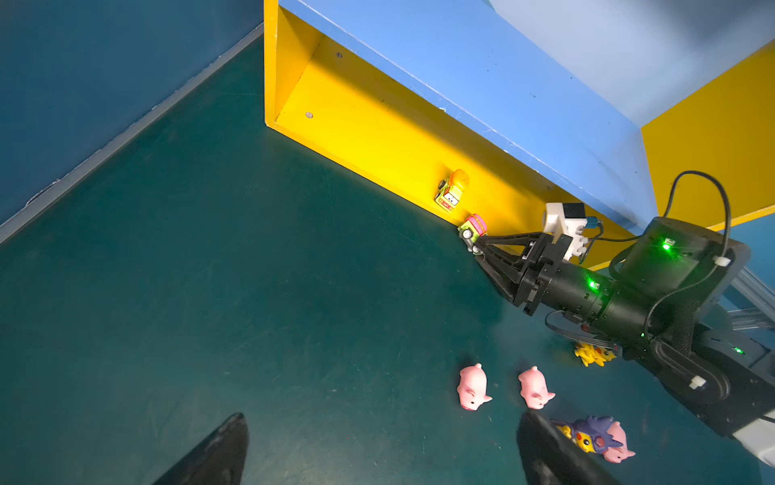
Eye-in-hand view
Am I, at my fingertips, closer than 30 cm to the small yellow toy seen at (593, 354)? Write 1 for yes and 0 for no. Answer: 0
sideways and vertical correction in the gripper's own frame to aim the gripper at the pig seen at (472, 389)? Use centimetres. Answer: right 10.3, down 17.2
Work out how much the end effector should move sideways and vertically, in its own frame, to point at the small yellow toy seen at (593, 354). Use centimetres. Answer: right 31.6, down 20.8
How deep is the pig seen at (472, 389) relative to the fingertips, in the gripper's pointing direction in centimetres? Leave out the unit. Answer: 15.4
